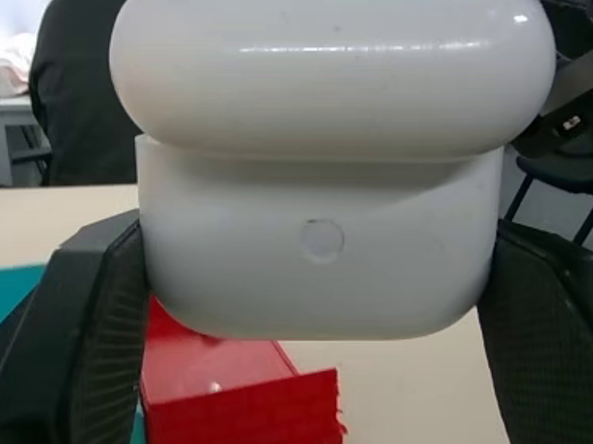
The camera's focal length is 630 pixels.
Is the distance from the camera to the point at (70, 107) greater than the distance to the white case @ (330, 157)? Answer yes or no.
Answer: Yes
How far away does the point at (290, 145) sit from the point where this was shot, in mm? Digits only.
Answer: 76
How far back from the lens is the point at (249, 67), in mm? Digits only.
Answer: 72
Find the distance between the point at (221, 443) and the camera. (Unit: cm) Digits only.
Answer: 23.1
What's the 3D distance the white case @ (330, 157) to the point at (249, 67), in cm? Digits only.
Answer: 1.6
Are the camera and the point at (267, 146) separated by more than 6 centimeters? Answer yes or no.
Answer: Yes
